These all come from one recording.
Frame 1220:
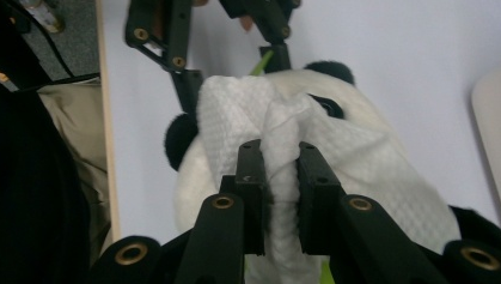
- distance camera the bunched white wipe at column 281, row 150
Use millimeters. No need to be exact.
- approx. 92 mm
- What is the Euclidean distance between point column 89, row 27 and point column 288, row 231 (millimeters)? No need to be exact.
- approx. 1267 mm
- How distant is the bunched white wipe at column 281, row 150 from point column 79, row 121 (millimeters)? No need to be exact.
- approx. 315 mm
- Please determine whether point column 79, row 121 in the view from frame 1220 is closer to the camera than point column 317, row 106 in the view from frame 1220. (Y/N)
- N
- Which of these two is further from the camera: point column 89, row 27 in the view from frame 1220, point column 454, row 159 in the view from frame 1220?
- point column 89, row 27 in the view from frame 1220
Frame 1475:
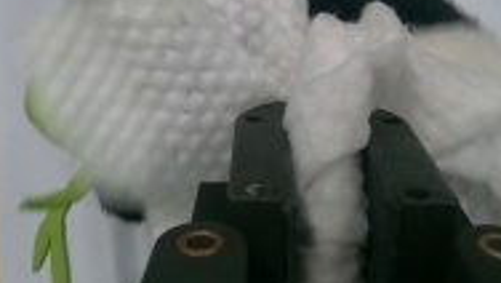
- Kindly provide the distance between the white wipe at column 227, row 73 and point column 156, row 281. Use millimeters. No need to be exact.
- approx. 59 mm
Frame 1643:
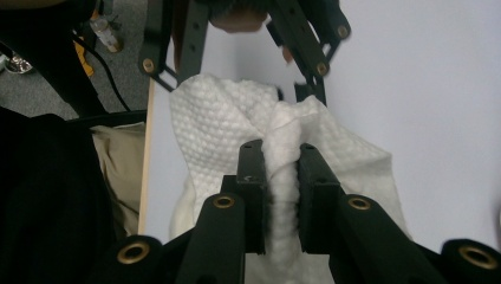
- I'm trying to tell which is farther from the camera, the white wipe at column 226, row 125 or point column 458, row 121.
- point column 458, row 121
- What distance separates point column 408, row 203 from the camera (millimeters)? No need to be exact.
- approx. 251 mm
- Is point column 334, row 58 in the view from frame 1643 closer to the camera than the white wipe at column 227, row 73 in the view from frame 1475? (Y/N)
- N
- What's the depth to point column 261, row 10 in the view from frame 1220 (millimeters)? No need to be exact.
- approx. 164 mm
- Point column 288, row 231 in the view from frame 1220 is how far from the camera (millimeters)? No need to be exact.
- approx. 86 mm
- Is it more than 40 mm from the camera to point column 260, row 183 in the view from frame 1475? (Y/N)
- Y
